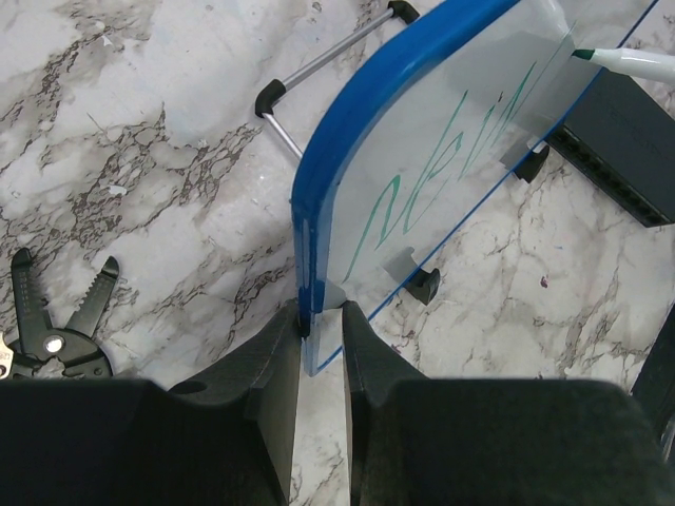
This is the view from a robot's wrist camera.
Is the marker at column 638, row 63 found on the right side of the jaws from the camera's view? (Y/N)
Y
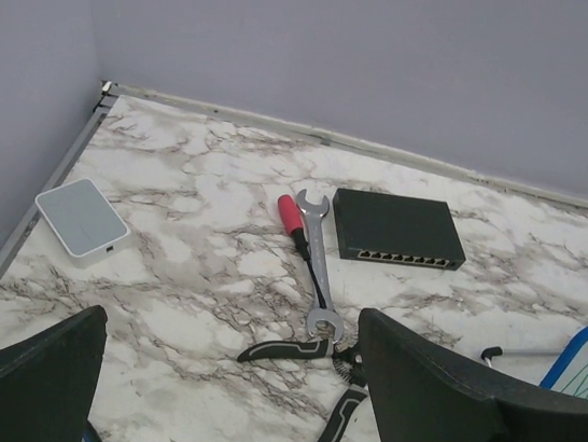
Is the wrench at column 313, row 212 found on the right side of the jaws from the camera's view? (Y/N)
Y
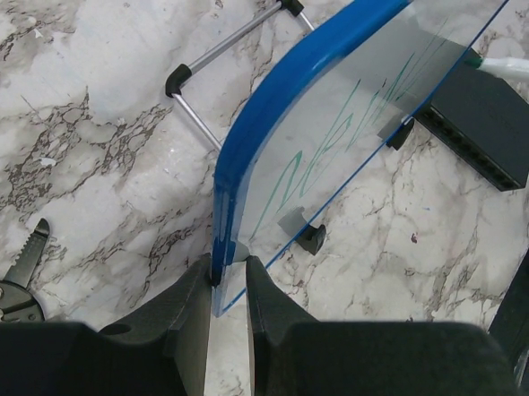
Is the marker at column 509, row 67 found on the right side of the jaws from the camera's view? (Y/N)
Y
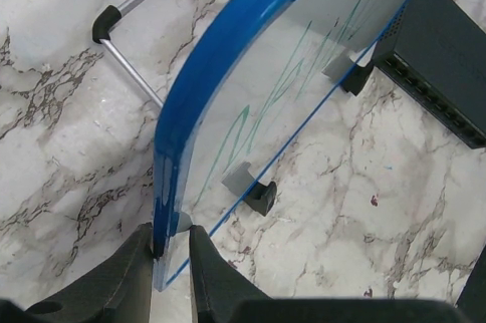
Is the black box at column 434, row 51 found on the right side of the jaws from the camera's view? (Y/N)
Y
